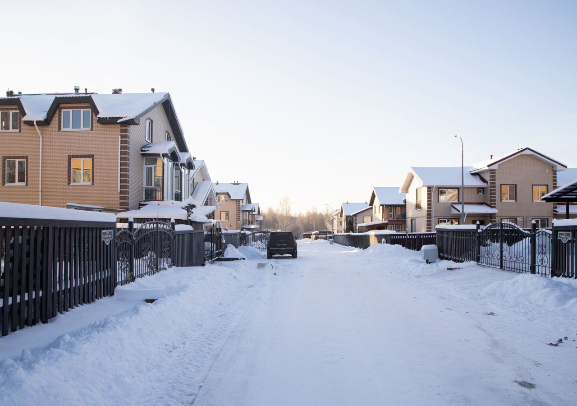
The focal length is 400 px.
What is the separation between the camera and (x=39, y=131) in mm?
23469

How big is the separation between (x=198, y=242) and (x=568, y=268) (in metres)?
12.7

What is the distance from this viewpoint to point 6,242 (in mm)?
5457

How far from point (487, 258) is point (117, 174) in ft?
64.3

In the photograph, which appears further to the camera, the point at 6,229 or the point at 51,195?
the point at 51,195

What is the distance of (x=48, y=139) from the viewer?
76.7 ft

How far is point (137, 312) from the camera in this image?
673 cm

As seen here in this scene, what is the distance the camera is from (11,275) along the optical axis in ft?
18.6

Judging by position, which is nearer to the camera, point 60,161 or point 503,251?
point 503,251

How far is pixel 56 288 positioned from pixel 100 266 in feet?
5.61

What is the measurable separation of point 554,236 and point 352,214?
63258 mm

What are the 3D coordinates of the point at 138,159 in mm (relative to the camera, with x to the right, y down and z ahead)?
(-9371, -2720, 24766)

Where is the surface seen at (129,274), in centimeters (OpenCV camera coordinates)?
(-395, 177, 984)

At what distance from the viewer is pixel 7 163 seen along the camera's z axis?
23.7 m

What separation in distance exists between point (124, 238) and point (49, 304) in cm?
372

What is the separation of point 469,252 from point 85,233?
14.0 metres

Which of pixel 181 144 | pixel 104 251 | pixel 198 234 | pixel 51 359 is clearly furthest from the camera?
pixel 181 144

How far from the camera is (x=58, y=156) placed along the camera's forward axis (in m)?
23.3

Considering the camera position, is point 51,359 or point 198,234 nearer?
point 51,359

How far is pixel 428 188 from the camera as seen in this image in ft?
132

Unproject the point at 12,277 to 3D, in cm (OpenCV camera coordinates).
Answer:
(-394, 107, 566)

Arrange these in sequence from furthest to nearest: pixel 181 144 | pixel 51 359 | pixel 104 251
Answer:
pixel 181 144
pixel 104 251
pixel 51 359

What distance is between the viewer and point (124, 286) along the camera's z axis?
912 centimetres
